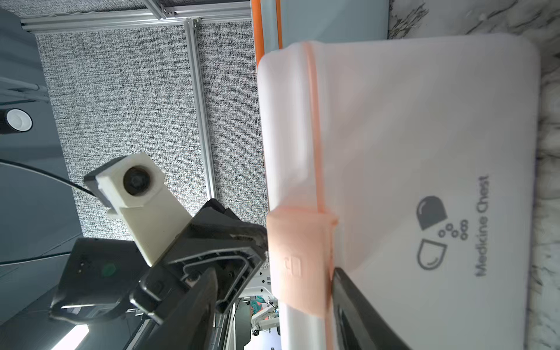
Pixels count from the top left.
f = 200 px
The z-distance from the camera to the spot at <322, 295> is 0.093m.
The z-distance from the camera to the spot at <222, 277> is 0.155m.
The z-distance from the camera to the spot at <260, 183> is 0.822m.
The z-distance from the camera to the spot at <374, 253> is 0.104m.
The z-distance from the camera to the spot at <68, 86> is 0.717m.
